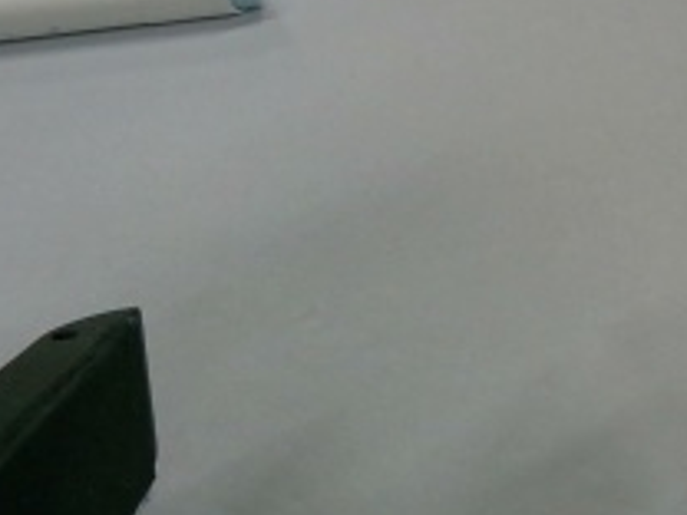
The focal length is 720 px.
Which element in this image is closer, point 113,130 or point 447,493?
point 447,493

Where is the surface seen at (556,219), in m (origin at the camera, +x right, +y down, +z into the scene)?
(0.043, -0.008, 0.140)

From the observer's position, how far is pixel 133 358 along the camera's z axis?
9.0 cm

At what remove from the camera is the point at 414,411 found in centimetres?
12.0

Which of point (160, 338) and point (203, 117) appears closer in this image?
point (160, 338)

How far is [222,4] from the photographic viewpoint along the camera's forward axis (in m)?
0.171

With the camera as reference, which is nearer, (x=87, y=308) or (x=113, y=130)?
(x=87, y=308)

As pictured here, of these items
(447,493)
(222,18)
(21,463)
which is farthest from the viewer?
(222,18)

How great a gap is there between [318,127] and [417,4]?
0.047 m

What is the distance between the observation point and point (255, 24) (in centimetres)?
17.7

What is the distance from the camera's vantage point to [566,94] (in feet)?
0.524

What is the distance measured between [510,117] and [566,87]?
17mm

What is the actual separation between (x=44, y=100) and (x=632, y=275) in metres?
0.131

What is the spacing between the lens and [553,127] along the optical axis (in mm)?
154

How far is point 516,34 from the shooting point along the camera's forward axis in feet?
0.563

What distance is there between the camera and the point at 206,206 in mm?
146

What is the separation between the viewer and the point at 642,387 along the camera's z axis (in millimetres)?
120

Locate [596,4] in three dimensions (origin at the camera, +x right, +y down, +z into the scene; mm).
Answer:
(63, -63, 177)

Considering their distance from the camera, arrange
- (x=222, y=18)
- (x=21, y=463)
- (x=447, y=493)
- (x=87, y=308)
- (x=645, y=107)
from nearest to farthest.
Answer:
(x=21, y=463), (x=447, y=493), (x=87, y=308), (x=645, y=107), (x=222, y=18)

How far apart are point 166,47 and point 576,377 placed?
120 millimetres

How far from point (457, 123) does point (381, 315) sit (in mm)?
51

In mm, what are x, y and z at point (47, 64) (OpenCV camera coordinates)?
(-68, -44, 172)

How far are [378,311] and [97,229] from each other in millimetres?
58
